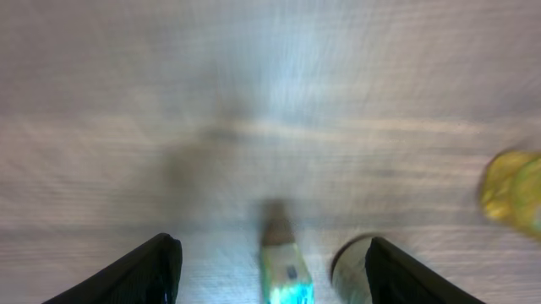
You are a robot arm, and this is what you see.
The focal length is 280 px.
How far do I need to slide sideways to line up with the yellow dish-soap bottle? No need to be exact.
right 18 cm
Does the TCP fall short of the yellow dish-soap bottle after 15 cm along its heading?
nope
